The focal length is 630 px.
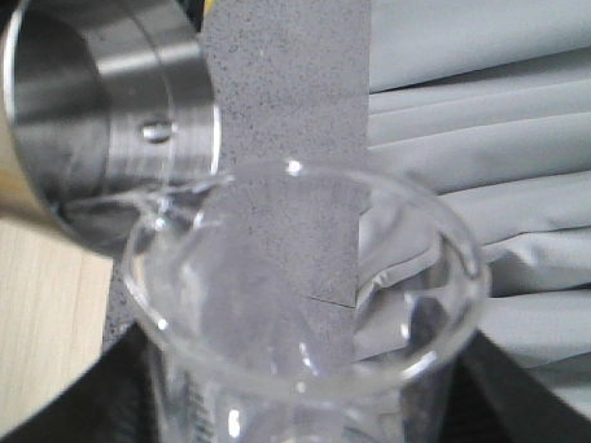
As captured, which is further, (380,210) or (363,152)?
(363,152)

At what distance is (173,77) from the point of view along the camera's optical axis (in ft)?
0.370

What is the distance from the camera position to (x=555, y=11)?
52.5 cm

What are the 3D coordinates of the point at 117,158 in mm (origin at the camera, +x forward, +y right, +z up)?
(116, -33, 12)

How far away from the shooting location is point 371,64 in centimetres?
60.2

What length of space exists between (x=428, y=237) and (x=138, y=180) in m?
0.055

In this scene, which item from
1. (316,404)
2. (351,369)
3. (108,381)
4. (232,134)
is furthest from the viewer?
(232,134)

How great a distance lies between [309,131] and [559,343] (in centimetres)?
23.8

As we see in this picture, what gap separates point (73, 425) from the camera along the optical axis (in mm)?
78

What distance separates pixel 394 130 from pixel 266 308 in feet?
1.599

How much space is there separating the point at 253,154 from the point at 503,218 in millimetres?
219

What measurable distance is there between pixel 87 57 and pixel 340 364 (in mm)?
68

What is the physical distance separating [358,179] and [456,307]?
0.032 metres

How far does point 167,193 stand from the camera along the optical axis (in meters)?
0.115

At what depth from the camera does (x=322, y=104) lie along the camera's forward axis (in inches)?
19.78

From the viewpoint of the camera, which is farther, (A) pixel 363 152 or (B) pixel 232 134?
(A) pixel 363 152

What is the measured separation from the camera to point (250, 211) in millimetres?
108

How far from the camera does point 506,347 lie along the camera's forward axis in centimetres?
48.2

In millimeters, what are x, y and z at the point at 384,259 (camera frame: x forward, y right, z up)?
(121, 17, -7)

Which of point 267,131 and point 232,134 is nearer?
point 232,134

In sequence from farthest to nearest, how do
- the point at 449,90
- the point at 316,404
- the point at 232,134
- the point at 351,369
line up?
the point at 449,90 > the point at 232,134 > the point at 351,369 > the point at 316,404

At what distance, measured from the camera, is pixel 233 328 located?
10.3cm

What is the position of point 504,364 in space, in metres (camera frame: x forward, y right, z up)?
(0.092, 0.030, -0.020)
